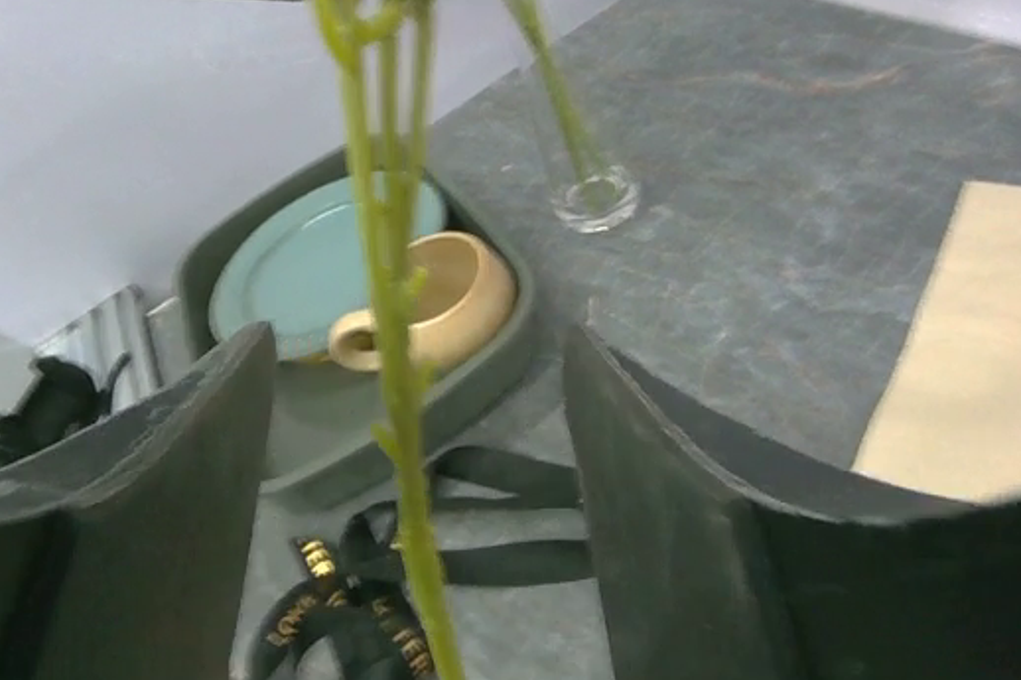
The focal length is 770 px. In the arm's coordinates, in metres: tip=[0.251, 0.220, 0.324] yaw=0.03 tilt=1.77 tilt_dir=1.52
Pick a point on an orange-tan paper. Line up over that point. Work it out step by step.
Orange-tan paper: at (966, 426)
Where the gripper would land: (420, 344)
Error right in the picture ≈ 0.178 m
Error up in the picture ≈ 0.144 m (measured parallel to the ground, though from here the point appears below the landing spot)
Picture right, in the arm's axes = (cos(yaw), sin(yaw)) = (cos(0.03), sin(0.03)) = (1.000, 0.030)
Picture up, in the arm's axes = (-sin(yaw), cos(yaw)) = (-0.030, 1.000)
Move = error right · picture right + error up · picture up = 0.178 · (1.000, 0.030) + 0.144 · (-0.030, 1.000) = (0.174, 0.149) m
Goal = tip + move = (0.251, 0.220) + (0.174, 0.149) = (0.425, 0.369) m
Length of the move = √(0.174² + 0.149²) = 0.229 m
Lined up already (within 0.02 m)? 0.229 ≥ 0.02, so no
